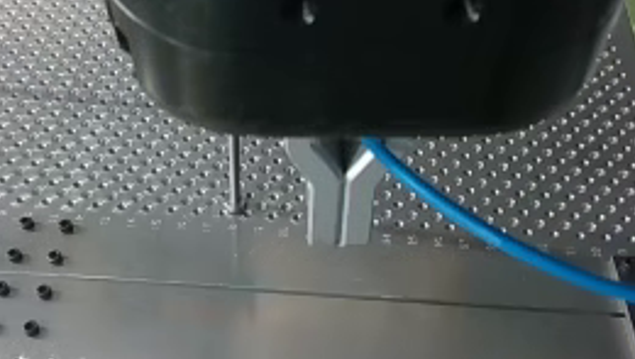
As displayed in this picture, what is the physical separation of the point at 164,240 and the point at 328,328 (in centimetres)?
14.4

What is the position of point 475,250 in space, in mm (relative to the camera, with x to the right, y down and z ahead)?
(120, 54, 572)

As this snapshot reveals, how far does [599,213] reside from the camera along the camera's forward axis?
1.988 ft

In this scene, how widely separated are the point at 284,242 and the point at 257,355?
0.098 m

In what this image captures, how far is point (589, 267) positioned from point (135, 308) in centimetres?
33.7

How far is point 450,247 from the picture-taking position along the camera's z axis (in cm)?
57.3

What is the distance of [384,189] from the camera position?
611 mm

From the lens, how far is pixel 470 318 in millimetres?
531

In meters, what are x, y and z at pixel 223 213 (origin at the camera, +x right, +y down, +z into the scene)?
(-0.075, 0.027, 0.585)

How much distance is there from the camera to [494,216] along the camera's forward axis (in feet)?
1.962

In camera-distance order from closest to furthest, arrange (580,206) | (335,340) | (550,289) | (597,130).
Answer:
(335,340) → (550,289) → (580,206) → (597,130)

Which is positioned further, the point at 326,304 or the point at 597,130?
the point at 597,130

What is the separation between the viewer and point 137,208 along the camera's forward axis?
0.582 m

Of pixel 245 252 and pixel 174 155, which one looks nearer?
pixel 245 252

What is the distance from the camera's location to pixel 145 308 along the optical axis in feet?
1.707

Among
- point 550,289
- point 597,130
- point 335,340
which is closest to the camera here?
point 335,340

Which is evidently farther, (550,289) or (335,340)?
(550,289)

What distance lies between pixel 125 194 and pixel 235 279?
0.122 meters

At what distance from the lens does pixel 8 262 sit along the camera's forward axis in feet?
1.767

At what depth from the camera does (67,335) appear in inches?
19.73

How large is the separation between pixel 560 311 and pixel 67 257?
0.362m

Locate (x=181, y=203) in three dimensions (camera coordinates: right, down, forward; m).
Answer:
(-0.108, 0.020, 0.587)

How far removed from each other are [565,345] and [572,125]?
230mm
